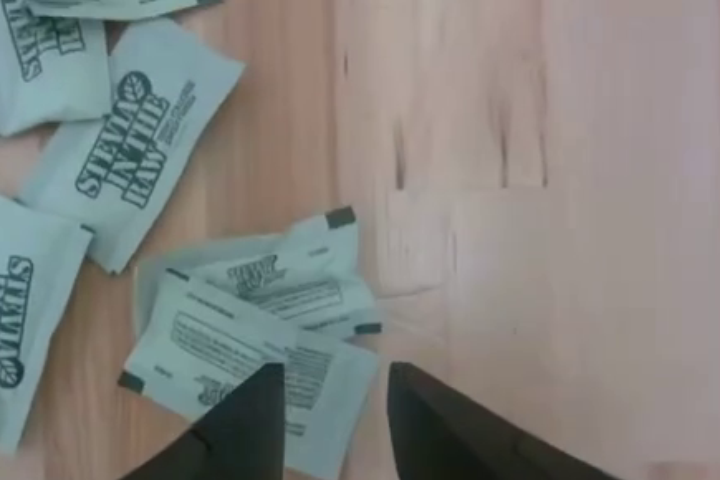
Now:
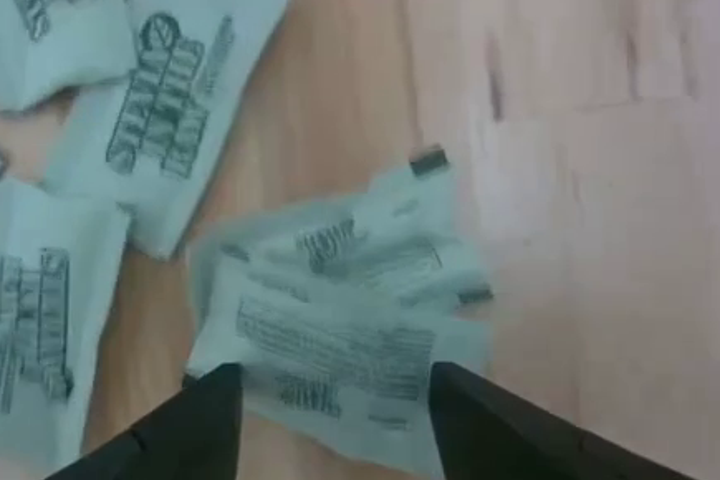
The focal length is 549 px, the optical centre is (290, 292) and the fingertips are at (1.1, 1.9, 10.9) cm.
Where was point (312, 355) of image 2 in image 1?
[231, 363]
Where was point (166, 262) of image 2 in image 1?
[117, 276]
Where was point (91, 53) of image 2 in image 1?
[73, 97]
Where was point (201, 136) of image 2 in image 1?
[158, 175]
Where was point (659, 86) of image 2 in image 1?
[524, 176]
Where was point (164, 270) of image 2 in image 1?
[115, 283]
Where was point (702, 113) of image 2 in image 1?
[554, 201]
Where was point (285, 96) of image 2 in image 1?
[231, 152]
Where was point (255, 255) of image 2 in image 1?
[193, 277]
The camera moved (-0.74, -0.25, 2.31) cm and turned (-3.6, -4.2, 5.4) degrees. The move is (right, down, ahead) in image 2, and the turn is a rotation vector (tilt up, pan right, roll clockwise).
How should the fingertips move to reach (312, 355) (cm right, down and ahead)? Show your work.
Same point in image 1: (231, 363)
Lens distortion: small
Corrected for the turn = (231, 363) rotated by (3.6, 4.2, -5.4) degrees = (277, 331)
Parallax in x = 277 − 312 = -35 px
Pixels from centre = 277 − 290 = -13 px
Depth = (focal length × move right − pixels from centre × move ahead) ÷ parallax = (549 × (-0.74) − (-13) × 2.31) ÷ (-35) = (-406.26 − (-30.03)) ÷ (-35) = -376.23 ÷ (-35) = 10.7 cm
Right of the camera = (x − centre x) × depth ÷ focal length = (312 − 290) × 10.7 ÷ 549 = 0.4 cm
Down from the camera = (y − centre y) × depth ÷ focal length = (355 − 292) × 10.7 ÷ 549 = 1.2 cm
From the fingertips = (right, down, depth) − fingertips = (0.4, 1.2, 10.7) − (1.1, 1.9, 10.9) = (-0.7, -0.7, -0.2) cm
Between the fingers? yes
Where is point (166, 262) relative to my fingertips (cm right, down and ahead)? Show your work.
Same point in image 1: (117, 276)
Lens distortion: small
Corrected for the turn = (117, 276) rotated by (3.6, 4.2, -5.4) degrees = (158, 256)
Parallax in x = 158 − 166 = -8 px, too small to triangulate
Estimated depth ≈ 11.6 cm
Right of the camera = (x − centre x) × depth ÷ focal length = (166 − 290) × 11.6 ÷ 549 = -2.6 cm
Down from the camera = (y − centre y) × depth ÷ focal length = (262 − 292) × 11.6 ÷ 549 = -0.6 cm
From the fingertips = (right, down, depth) − fingertips = (-2.6, -0.6, 11.6) − (1.1, 1.9, 10.9) = (-3.7, -2.5, 0.7) cm
Between the fingers? no
